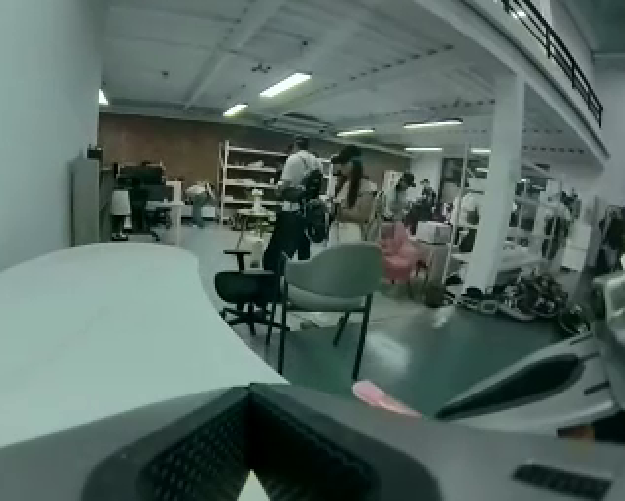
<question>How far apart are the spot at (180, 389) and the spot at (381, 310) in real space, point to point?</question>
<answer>Looks like 309.2 centimetres.</answer>
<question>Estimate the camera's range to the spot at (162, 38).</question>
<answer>I'd say 276.7 centimetres.</answer>
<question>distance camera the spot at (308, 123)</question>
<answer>502.7 centimetres.</answer>
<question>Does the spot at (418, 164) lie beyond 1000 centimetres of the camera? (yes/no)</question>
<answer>No.</answer>
